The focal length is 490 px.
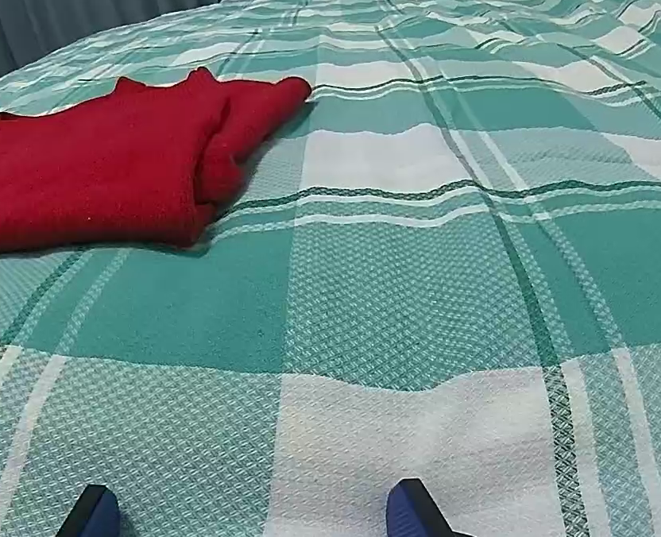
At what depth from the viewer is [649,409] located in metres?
0.091

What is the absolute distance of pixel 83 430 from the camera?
0.098m

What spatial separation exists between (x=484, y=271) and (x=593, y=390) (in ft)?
0.162

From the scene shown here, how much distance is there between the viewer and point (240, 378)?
0.360ft

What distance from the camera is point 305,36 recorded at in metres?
0.534

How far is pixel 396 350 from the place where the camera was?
0.376 feet

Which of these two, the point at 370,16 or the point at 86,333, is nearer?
the point at 86,333

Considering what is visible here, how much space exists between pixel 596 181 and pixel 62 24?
2.658m

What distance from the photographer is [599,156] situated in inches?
8.16

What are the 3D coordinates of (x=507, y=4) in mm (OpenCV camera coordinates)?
(335, -489, 750)

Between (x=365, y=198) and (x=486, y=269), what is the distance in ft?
0.186

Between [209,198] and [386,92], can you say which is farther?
[386,92]

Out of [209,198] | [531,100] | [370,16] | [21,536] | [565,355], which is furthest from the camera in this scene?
[370,16]

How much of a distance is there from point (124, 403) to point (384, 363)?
0.206 ft

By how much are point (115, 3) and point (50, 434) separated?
2.552 metres

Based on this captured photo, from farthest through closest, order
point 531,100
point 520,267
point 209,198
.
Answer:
1. point 531,100
2. point 209,198
3. point 520,267

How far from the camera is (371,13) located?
0.684 meters

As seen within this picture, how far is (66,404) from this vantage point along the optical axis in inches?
4.11

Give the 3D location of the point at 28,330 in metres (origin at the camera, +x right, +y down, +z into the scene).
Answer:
(-0.093, 0.016, 0.128)

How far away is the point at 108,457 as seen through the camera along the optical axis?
93 millimetres

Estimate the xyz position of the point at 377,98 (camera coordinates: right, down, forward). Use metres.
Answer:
(0.032, -0.106, 0.289)

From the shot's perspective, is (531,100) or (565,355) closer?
(565,355)

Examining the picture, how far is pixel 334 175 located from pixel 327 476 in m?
0.132
